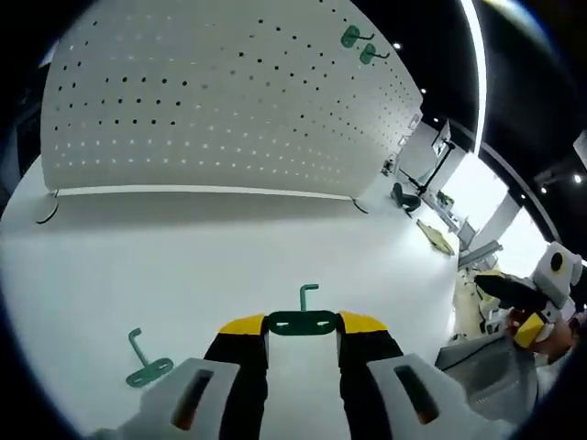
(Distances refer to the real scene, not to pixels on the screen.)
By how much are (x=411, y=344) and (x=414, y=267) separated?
0.791 feet

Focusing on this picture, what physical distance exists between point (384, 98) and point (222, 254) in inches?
16.03

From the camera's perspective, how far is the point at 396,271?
14.07 inches

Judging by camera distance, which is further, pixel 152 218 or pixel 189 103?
pixel 152 218

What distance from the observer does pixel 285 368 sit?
5.52 inches

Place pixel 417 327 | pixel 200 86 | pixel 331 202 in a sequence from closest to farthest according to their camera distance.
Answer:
pixel 200 86 < pixel 417 327 < pixel 331 202

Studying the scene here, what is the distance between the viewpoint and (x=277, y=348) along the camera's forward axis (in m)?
0.153

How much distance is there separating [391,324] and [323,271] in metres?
0.135

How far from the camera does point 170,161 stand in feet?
0.677

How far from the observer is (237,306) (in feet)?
0.554

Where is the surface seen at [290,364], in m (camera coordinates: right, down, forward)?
(-0.007, 0.128, 0.145)

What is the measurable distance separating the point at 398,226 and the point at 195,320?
0.622 meters

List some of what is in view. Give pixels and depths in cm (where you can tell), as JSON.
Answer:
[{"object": "spare hook", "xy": [142, 360]}, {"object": "white table", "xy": [229, 247], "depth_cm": 21.9}, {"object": "pegboard", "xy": [212, 101], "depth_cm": 18.2}]

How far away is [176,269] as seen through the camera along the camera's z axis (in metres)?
0.164

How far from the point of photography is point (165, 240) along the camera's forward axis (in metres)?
0.179

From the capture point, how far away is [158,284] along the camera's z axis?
140mm

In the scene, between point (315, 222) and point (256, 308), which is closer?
point (256, 308)

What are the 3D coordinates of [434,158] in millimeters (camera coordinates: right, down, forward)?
(3661, -1790, 4049)
